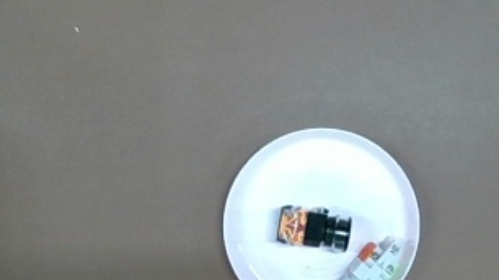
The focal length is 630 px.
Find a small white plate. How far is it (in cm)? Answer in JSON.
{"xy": [320, 166], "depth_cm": 60.3}
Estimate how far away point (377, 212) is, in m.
0.61
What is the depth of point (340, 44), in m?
0.60
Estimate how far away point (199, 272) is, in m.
0.61
